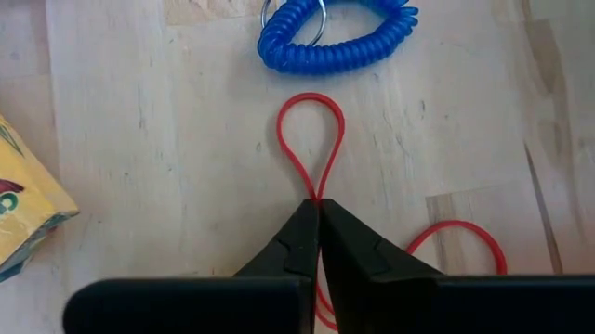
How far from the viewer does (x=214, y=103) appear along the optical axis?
0.370 feet

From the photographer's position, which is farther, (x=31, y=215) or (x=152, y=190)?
(x=152, y=190)

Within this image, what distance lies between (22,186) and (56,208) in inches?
0.41

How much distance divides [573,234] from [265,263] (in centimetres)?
12.3

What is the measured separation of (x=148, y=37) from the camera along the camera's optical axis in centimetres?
11.4

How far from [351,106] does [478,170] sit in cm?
5.4

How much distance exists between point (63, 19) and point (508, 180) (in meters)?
0.18

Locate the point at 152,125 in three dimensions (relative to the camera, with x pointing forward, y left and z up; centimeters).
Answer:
(11.1, 5.3, 1.5)

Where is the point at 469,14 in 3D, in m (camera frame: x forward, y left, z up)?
(0.120, -0.069, 0.061)

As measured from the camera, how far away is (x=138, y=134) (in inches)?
4.35

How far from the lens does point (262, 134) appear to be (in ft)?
0.37

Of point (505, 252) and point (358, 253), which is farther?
point (505, 252)

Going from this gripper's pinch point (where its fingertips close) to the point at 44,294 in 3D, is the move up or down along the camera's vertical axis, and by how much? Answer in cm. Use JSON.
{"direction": "down", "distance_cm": 2.6}

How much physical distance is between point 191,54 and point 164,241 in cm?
7.0

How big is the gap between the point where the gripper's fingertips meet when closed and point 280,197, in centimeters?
1.8

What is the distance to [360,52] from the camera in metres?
0.11

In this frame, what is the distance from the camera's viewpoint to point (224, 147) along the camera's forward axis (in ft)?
0.37

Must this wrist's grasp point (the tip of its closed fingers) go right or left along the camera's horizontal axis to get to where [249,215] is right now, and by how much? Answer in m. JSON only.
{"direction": "left", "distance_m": 0.028}

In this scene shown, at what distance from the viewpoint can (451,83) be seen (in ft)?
0.39

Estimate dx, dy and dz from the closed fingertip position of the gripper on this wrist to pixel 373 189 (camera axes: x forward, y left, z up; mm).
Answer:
(3, -18, 10)

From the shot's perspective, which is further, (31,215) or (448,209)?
(448,209)

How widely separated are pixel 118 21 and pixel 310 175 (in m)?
0.09

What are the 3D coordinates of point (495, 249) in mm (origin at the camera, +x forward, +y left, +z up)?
(112, -74, -31)

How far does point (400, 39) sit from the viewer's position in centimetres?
11.1

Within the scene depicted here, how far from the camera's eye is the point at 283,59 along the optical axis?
0.10 meters
